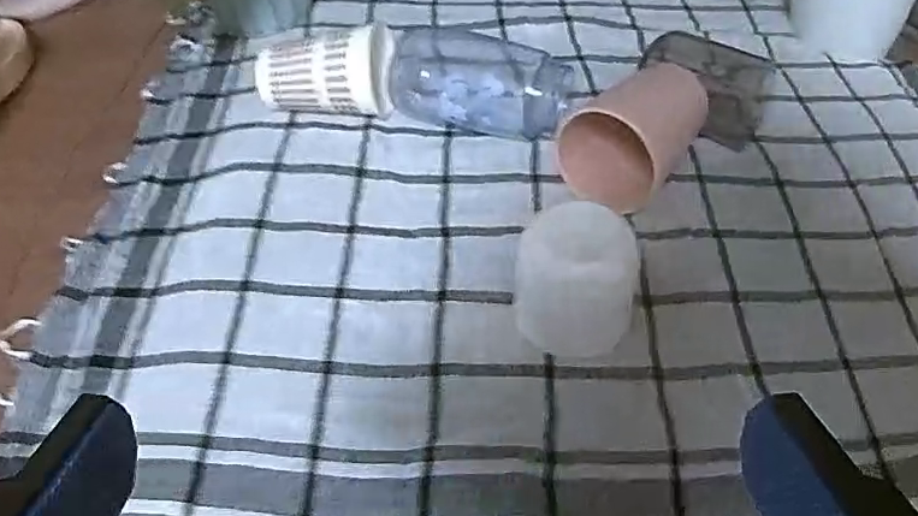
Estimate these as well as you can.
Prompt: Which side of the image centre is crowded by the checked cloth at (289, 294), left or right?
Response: left

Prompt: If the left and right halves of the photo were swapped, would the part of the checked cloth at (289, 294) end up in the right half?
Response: yes

